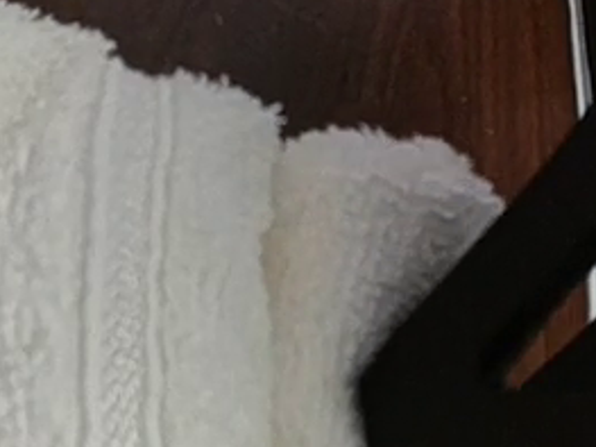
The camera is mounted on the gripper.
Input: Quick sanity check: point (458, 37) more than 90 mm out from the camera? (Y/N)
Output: Y
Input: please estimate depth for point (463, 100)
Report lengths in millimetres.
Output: Approximately 180 mm
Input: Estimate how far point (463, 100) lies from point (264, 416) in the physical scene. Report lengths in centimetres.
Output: Approximately 11.6 cm
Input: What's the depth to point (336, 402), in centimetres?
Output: Approximately 8.7 cm
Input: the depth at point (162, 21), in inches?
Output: Approximately 4.4 in
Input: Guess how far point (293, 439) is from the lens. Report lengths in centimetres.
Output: Approximately 8.6 cm
